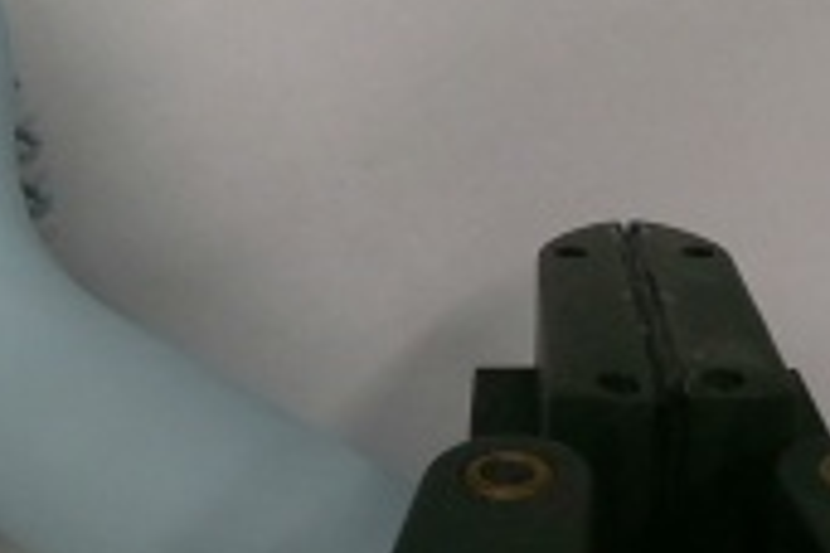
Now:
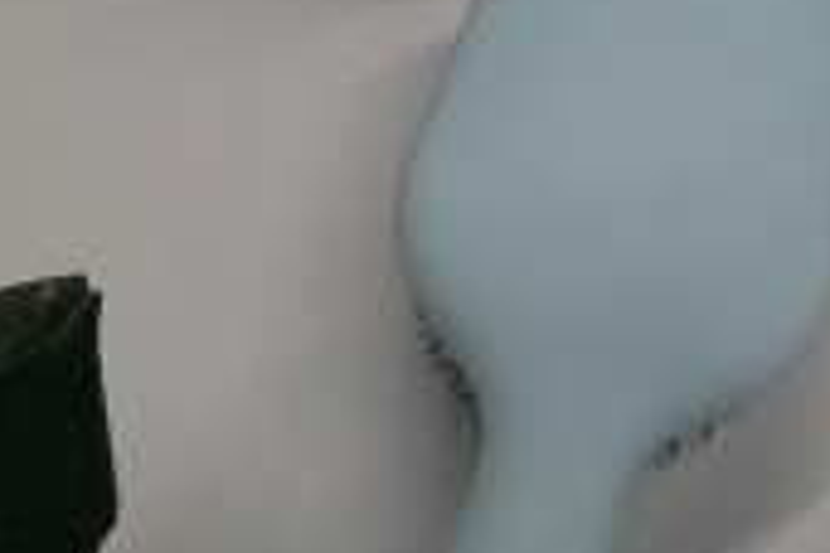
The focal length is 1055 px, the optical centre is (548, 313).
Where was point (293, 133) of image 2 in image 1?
out of view
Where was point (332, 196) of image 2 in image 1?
out of view
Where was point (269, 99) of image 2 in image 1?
out of view
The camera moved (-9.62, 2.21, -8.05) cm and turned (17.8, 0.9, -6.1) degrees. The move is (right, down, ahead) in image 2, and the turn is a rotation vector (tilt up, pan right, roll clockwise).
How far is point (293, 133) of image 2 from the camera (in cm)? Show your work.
In image 1: out of view, so can't triangulate
Depth ≈ 21.0 cm
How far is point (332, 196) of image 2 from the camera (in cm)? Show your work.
In image 1: out of view, so can't triangulate
Depth ≈ 20.2 cm
